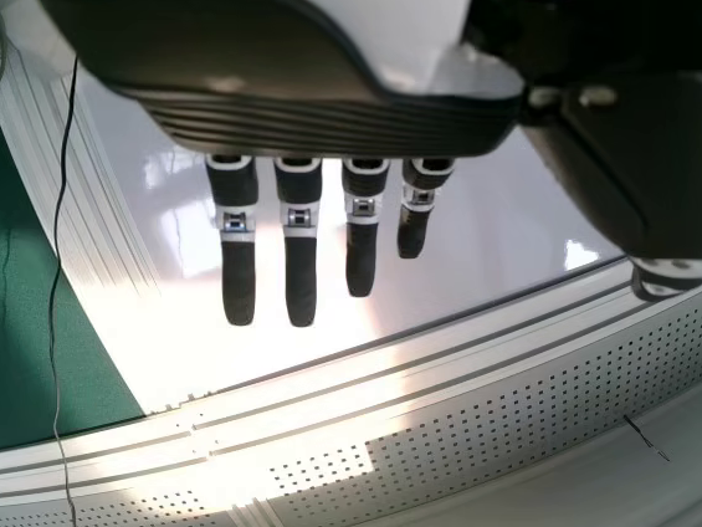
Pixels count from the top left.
Question: Are the camera and point (492, 474) separated by more than 160 centimetres?
Answer: No

Question: Depth of point (47, 425) from the viewer? (in centimetres)
Answer: About 63 centimetres

Question: What is the distance between the camera and point (51, 353)? (in centimetres)
Answer: About 57 centimetres

Question: Tell me the distance between the camera and point (78, 256). (in centimetres)
Answer: About 53 centimetres

Question: Which is the closer of the two, point (4, 8) or point (37, 502)?
Answer: Point (4, 8)

Question: How much distance separates the camera from point (405, 311)? (in centimetres)
Answer: About 62 centimetres

